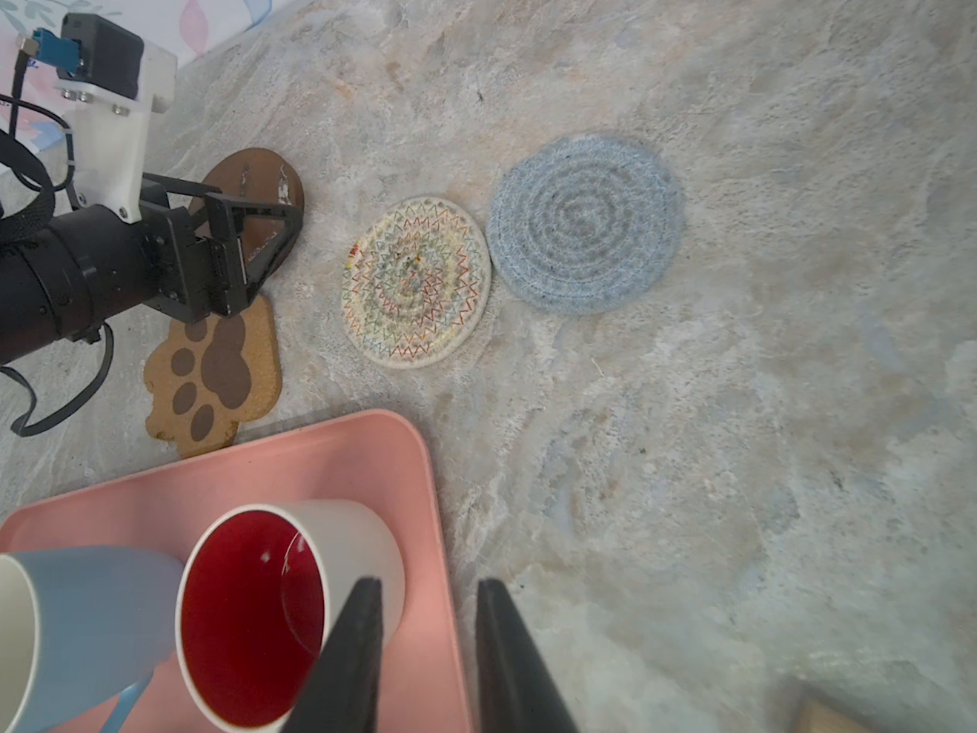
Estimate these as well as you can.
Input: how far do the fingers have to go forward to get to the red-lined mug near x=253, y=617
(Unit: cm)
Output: 11.1 centimeters.
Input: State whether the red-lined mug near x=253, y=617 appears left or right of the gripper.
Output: Left.
